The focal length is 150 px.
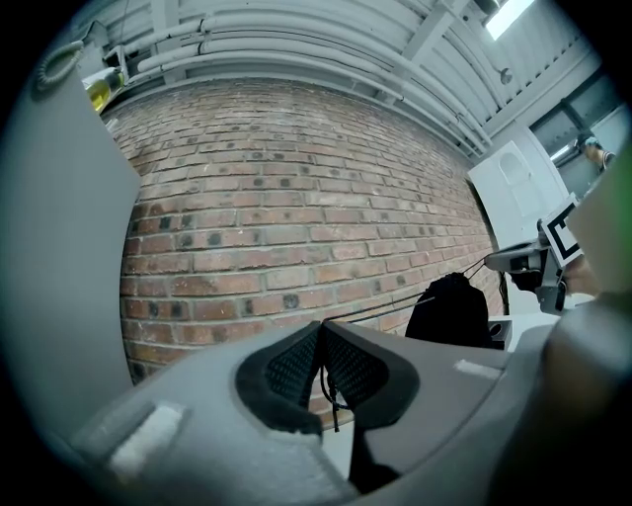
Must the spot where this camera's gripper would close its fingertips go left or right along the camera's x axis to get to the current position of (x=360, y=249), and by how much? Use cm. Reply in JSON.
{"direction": "right", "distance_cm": 12.3}

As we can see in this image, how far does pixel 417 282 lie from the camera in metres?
0.477

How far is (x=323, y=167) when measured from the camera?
19.41 inches

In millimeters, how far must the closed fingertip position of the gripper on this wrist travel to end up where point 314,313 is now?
270

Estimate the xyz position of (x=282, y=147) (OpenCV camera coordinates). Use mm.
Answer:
(-126, -370, 471)

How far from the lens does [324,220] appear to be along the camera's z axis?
0.438 m

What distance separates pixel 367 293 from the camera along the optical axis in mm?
412

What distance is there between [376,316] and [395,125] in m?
1.248

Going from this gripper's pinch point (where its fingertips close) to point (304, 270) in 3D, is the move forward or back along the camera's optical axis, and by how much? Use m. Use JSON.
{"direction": "forward", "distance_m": 0.270}

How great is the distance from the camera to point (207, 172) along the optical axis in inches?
14.65

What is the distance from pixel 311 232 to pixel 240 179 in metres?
0.272

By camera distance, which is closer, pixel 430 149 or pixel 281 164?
pixel 281 164

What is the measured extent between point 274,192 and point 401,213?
0.481 metres

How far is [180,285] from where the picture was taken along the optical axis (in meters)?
0.283

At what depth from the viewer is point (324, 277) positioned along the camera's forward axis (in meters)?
0.390

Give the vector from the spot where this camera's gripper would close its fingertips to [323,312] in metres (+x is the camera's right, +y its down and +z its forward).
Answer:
(0.006, 0.107, 0.254)

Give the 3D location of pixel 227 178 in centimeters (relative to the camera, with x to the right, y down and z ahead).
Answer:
(-27.2, -21.6, 38.6)

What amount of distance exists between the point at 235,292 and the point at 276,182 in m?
0.331

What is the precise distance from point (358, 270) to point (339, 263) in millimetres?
65

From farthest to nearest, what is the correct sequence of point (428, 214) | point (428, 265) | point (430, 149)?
point (430, 149)
point (428, 214)
point (428, 265)

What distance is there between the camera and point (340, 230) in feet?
1.446

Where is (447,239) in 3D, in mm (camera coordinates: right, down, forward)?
(652, -52, 610)

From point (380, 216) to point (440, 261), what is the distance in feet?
1.194

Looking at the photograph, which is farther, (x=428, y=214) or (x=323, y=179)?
(x=428, y=214)

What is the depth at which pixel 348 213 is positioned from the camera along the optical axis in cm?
46.5

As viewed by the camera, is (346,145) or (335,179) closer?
(335,179)

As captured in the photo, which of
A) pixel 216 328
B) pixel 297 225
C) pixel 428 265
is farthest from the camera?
pixel 428 265
